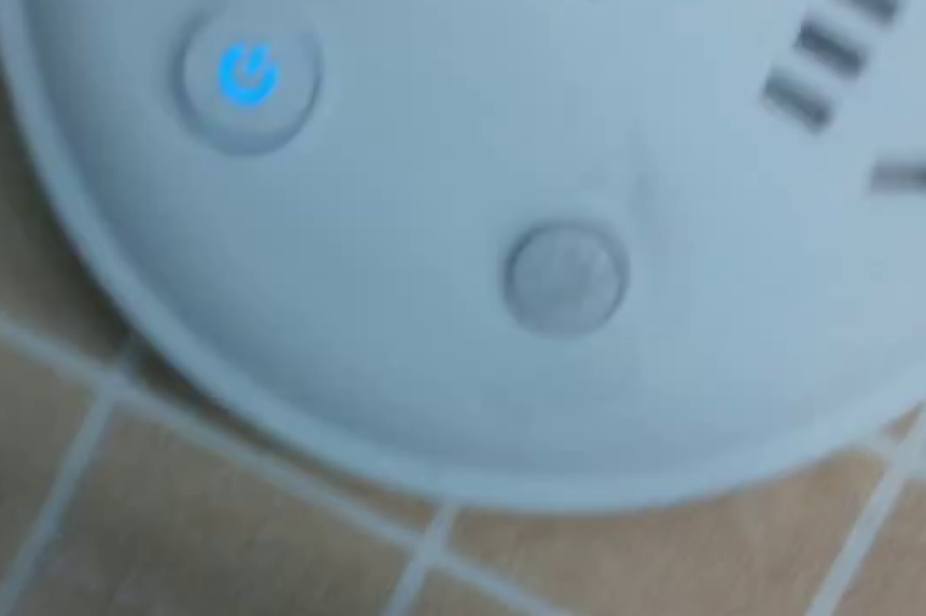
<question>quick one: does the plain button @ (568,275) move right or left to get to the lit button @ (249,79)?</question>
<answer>left</answer>
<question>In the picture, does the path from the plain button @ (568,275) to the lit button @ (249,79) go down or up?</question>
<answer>up</answer>
